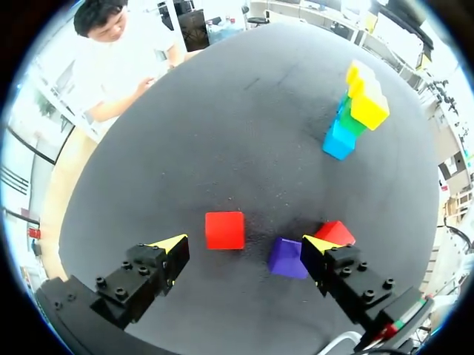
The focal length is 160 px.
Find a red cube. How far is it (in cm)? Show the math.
Location: (225, 229)
Endpoints: (204, 230), (245, 230)
Apparent size = 245 - 204 = 41 px
True size ~ 3.2 cm
Depth = focal length * true size / apparent size = 160 * 3.2 / 41 = 12.5 cm
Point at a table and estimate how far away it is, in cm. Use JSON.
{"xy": [222, 111], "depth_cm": 19.0}
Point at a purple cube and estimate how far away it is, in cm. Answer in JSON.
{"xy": [286, 257], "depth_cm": 11.0}
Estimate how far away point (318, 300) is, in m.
0.12
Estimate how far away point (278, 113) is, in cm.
18.8
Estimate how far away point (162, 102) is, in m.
0.20
